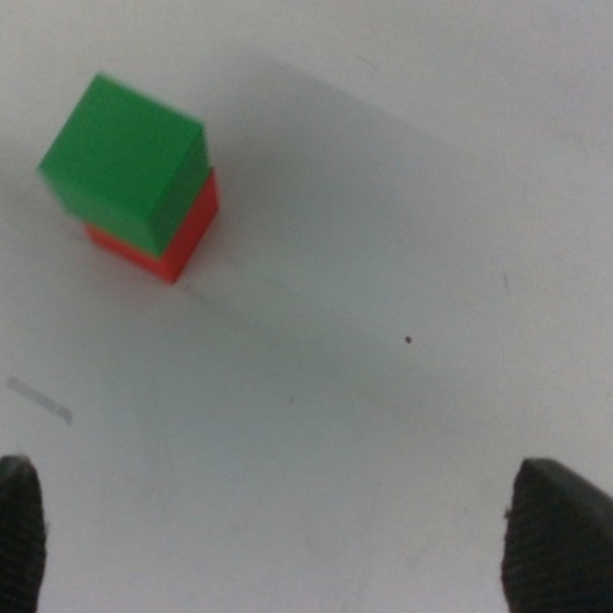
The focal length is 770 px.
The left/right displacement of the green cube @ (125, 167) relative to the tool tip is 5.2 cm to the left.
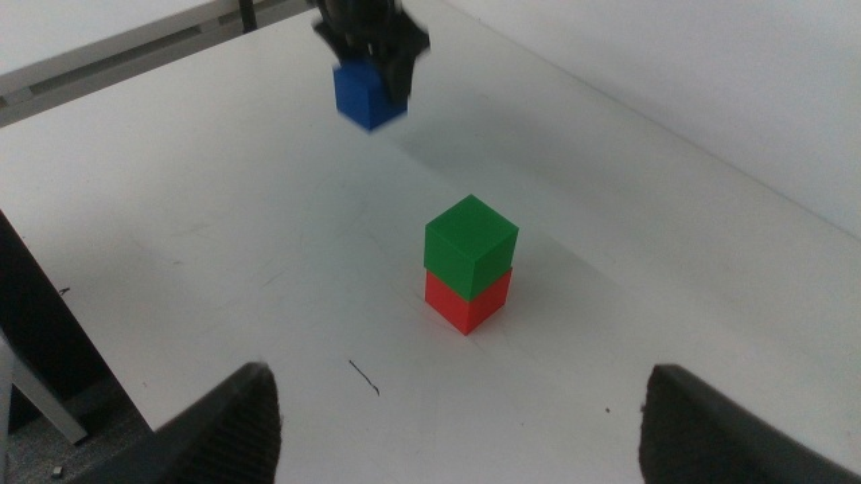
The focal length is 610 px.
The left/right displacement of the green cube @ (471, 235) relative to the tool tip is 2.2 cm to the right.
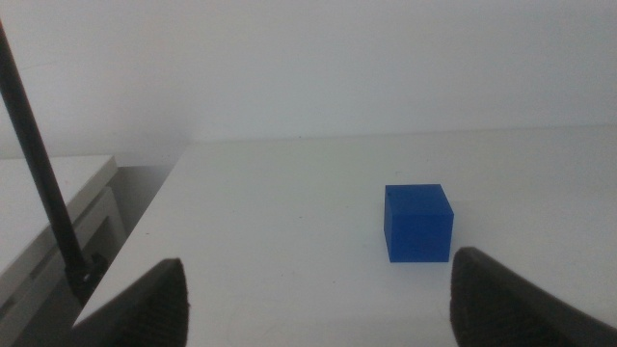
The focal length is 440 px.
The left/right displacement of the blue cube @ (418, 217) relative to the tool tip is 8.8 cm to the right.
